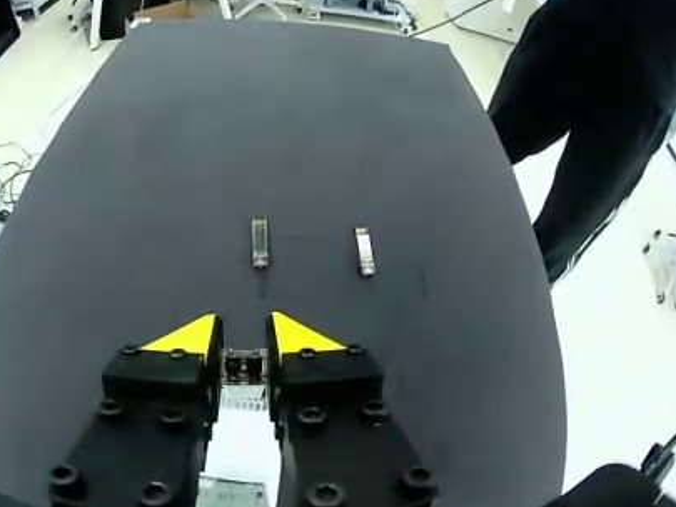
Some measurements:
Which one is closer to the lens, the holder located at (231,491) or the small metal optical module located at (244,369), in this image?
small metal optical module
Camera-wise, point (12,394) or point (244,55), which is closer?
point (12,394)
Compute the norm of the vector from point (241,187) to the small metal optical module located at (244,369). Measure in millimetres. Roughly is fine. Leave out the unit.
294
